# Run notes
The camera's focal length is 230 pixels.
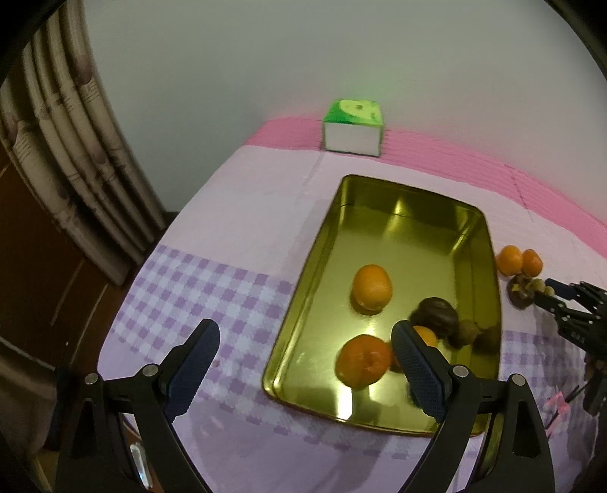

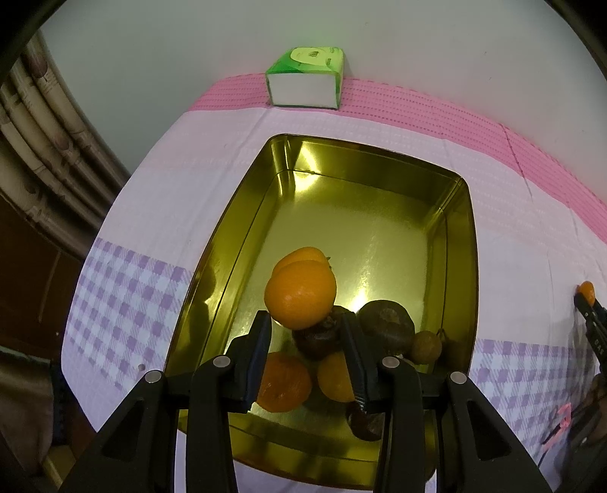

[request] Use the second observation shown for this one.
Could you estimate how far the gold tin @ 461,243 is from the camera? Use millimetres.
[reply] 152 mm.
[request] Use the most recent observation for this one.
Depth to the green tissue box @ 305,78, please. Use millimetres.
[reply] 233 mm.
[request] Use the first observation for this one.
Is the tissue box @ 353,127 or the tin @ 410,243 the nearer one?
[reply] The tin.
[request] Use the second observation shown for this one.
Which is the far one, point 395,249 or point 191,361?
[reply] Point 395,249.
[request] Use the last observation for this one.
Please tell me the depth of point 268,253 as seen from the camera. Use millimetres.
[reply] 187 mm.
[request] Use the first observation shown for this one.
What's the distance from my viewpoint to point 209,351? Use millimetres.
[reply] 93 mm.
